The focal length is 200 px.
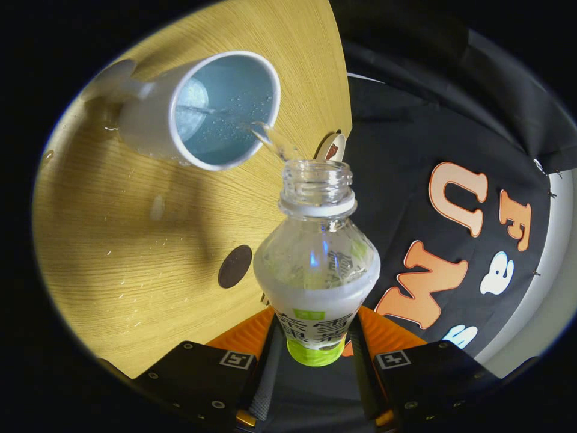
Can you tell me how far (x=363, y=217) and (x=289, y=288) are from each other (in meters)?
0.68

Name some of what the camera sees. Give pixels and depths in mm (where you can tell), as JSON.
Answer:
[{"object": "bottle", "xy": [316, 271], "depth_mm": 78}, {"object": "wooden worktop", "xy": [125, 240]}, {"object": "thin clear stream", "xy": [267, 137]}, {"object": "cup", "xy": [199, 111]}, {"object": "dark round disc", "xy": [235, 266], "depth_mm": 407}]

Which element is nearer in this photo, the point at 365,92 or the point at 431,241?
the point at 431,241

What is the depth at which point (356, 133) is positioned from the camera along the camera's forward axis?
78.3cm

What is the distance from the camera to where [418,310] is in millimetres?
543

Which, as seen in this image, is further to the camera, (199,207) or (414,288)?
(414,288)

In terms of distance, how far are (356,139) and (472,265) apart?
803mm

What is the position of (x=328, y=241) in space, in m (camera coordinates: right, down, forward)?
(0.017, 0.012, 0.081)

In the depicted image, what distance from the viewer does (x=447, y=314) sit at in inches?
19.51

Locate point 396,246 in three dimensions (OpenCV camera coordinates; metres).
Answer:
(0.389, 0.123, 0.629)

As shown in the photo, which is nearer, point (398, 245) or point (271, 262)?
point (271, 262)

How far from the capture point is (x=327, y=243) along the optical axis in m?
0.08

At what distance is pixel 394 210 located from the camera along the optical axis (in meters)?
0.66

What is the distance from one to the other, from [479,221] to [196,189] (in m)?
0.95

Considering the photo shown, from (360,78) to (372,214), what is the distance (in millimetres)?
915

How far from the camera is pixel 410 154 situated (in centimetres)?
68.4

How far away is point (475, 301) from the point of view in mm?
460

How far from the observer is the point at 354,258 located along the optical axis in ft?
0.26
